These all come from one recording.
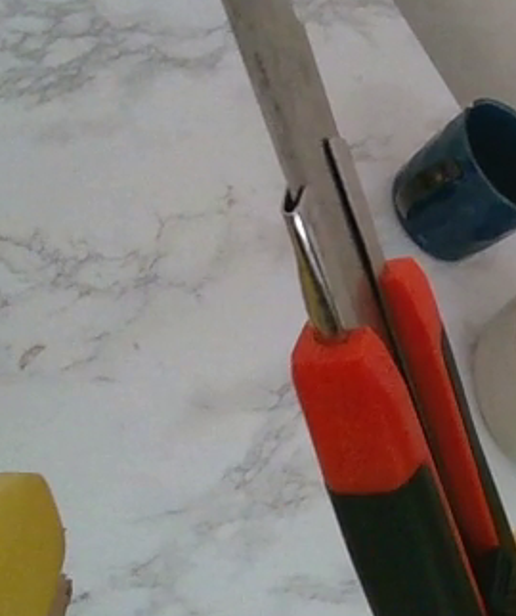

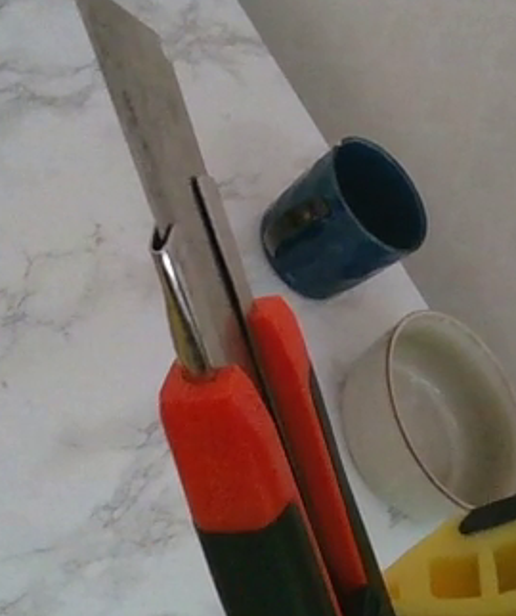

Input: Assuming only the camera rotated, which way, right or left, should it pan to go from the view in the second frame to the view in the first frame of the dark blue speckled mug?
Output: Left.
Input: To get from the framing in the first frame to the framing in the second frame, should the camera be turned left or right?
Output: Right.
